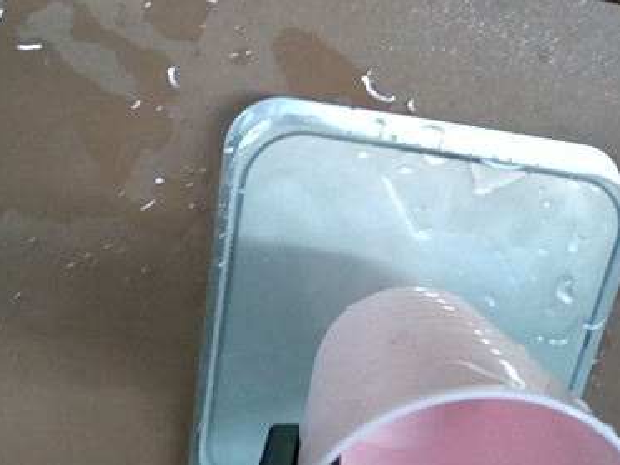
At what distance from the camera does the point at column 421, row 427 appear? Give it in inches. 8.2 in
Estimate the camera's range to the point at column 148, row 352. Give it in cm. 26.8 cm
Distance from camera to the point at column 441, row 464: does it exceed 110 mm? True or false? true
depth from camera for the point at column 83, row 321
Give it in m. 0.262 m
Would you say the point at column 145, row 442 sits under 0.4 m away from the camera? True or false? true
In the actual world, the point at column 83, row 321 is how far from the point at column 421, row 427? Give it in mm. 141 mm
